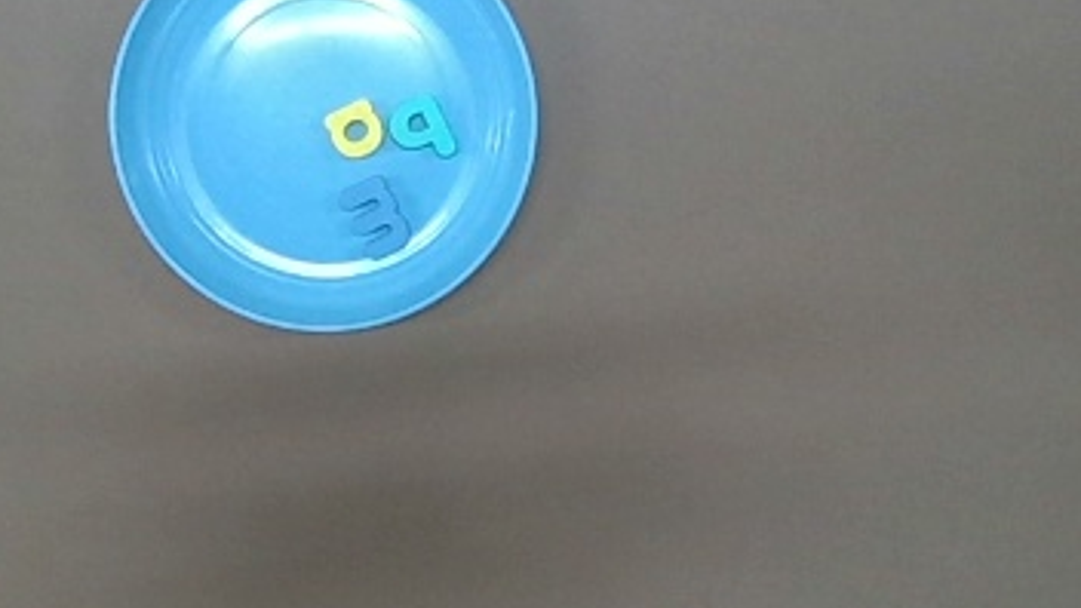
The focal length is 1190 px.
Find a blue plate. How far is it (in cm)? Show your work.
Location: (320, 78)
Opposite edges: (112, 118), (535, 118)
Apparent size = 535 − 112 = 423 px
Actual size ≈ 19.6 cm
Distance from the camera = focal length × actual size ÷ apparent size = 1190 × 19.6 ÷ 423 = 55.1 cm
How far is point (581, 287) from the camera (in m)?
0.579
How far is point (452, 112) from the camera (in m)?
0.564
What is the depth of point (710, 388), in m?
0.583
